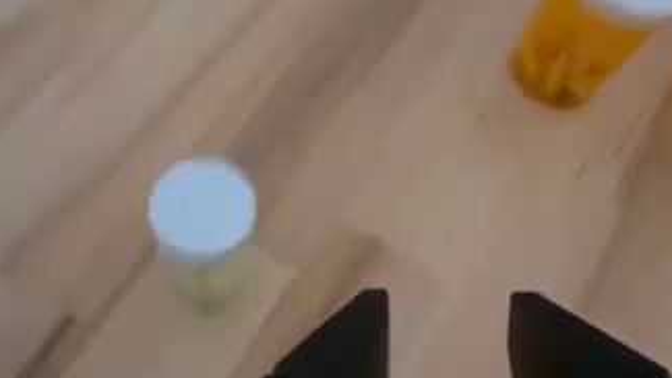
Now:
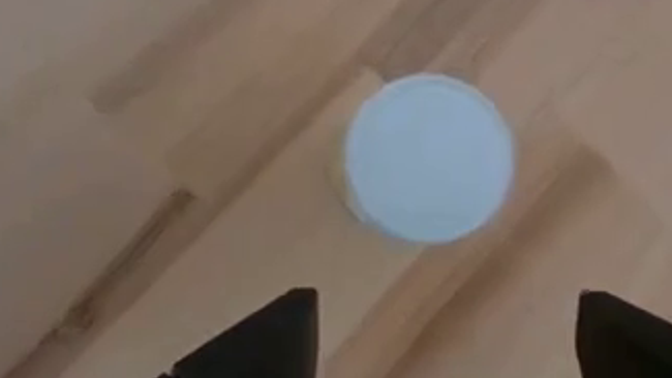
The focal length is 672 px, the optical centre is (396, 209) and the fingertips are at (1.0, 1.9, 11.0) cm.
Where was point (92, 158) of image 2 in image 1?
out of view
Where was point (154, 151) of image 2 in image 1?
[40, 294]
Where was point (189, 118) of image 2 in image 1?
[67, 266]
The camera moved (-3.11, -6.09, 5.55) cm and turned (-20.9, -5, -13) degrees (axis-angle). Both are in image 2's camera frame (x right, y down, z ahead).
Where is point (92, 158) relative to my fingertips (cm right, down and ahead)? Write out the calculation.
Match in image 1: out of view, so can't triangulate
Estimated depth ≈ 15.2 cm
Right of the camera = (x − centre x) × depth ÷ focal length = (92 − 396) × 15.2 ÷ 672 = -6.9 cm
Down from the camera = (y − centre y) × depth ÷ focal length = (158 − 209) × 15.2 ÷ 672 = -1.2 cm
Offset = (right, down, depth) − fingertips = (-6.9, -1.2, 15.2) − (1.0, 1.9, 11.0) = (-7.9, -3.1, 4.2) cm
Would closing now pinch that exact spot? no
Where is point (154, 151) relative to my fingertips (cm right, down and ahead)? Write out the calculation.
Match in image 1: (40, 294)
Lens distortion: small
With the camera's turn undone = (40, 294) rotated by (20.9, 5, 13) degrees = (117, -28)
Disparity in y = -28 − 151 = -179 px
Pixels from centre = -28 − 209 = -237 px
Depth = (focal length × move down − pixels from centre × move ahead) ÷ disparity = (672 × (-6.09) − (-237) × 5.55) ÷ (-179) = (-4092.48 − (-1315.35)) ÷ (-179) = -2777.13 ÷ (-179) = 15.5 cm
Right of the camera = (x − centre x) × depth ÷ focal length = (154 − 396) × 15.5 ÷ 672 = -5.6 cm
Down from the camera = (y − centre y) × depth ÷ focal length = (151 − 209) × 15.5 ÷ 672 = -1.3 cm
Offset = (right, down, depth) − fingertips = (-5.6, -1.3, 15.5) − (1.0, 1.9, 11.0) = (-6.6, -3.2, 4.5) cm
Would closing now pinch that exact spot? no
